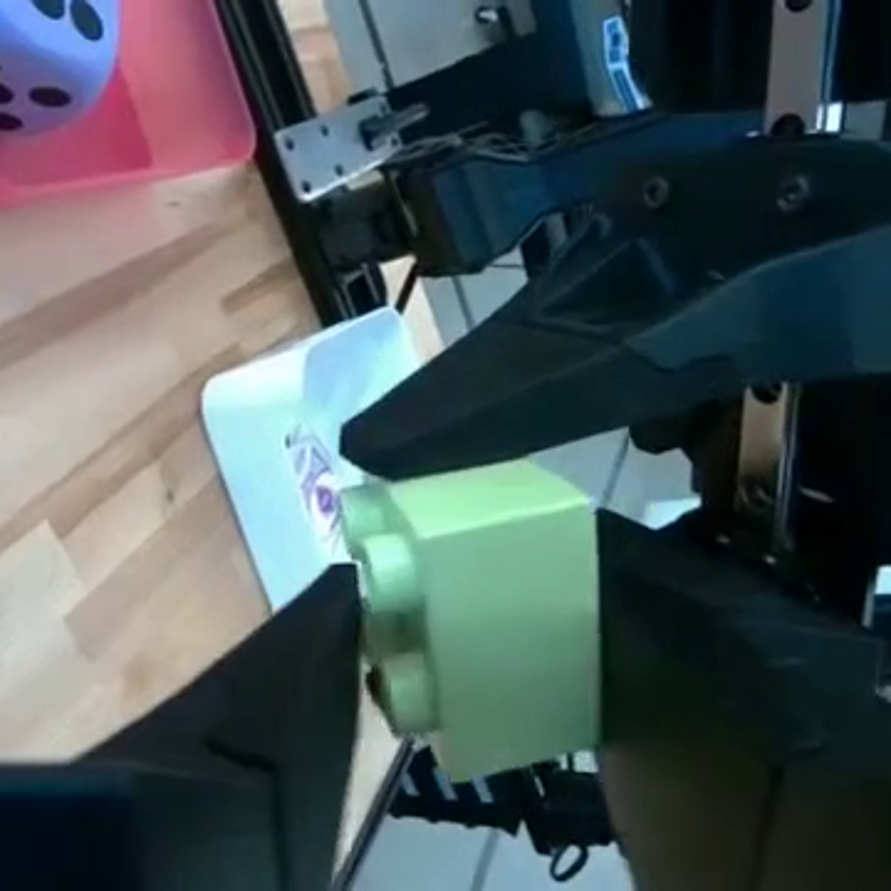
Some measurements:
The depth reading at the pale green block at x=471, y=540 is 3 inches.
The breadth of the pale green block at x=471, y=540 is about 1 inch.
